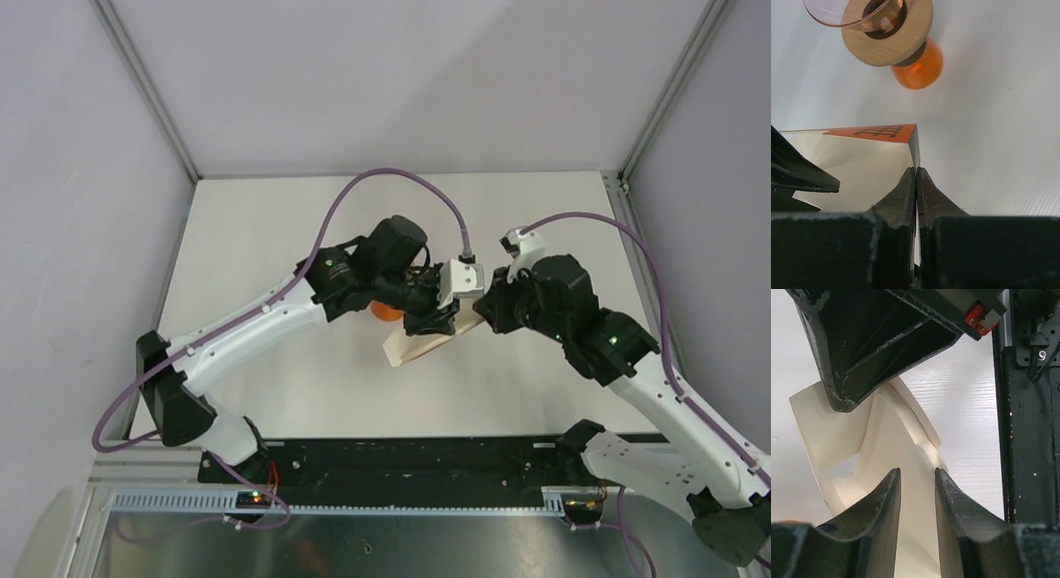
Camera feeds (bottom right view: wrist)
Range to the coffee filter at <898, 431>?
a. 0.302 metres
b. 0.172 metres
b. 0.172 metres
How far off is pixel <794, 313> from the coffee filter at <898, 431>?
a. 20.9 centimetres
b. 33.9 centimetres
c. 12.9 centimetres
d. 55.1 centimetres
b. 33.9 centimetres
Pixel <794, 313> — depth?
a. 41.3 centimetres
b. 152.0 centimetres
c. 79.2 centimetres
a. 41.3 centimetres
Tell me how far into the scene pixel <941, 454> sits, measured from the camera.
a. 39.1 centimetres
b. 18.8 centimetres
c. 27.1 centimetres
a. 39.1 centimetres
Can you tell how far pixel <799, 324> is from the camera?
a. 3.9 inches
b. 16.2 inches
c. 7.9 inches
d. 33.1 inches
b. 16.2 inches
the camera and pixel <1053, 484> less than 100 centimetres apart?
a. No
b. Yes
b. Yes
